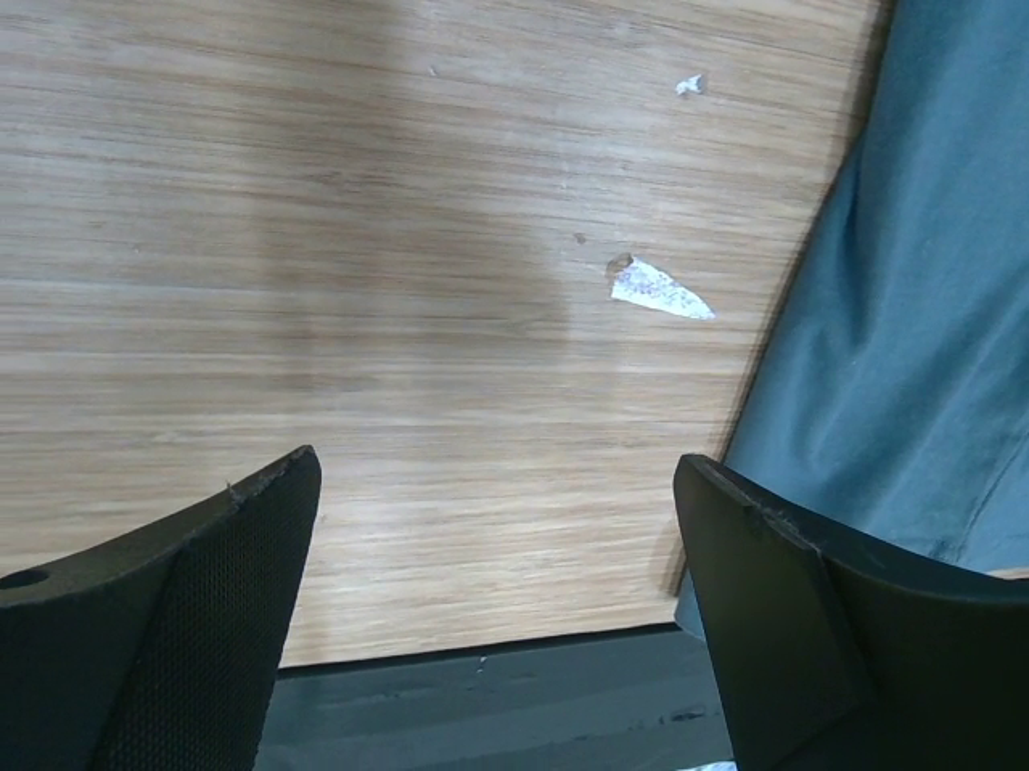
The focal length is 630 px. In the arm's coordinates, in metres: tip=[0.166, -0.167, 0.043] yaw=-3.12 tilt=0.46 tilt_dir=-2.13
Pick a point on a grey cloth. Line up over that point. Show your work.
Grey cloth: pixel (885, 421)
Going straight down, the gripper lands at: (470, 395)
Error right in the picture ~ 0.144 m
Error up in the picture ~ -0.025 m
Picture right, in the arm's axes = (cos(yaw), sin(yaw)) = (cos(-3.12), sin(-3.12)) = (-1.000, -0.022)
Picture up, in the arm's axes = (-sin(yaw), cos(yaw)) = (0.022, -1.000)
Move = error right * picture right + error up * picture up = 0.144 * (-1.000, -0.022) + (-0.025) * (0.022, -1.000) = (-0.145, 0.022) m
Goal = tip + move = (0.166, -0.167) + (-0.145, 0.022) = (0.021, -0.145) m
Distance to move = sqrt((-0.145)**2 + 0.022**2) = 0.147 m
Lined up before moving (within 0.02 m)? 0.147 >= 0.02, so no
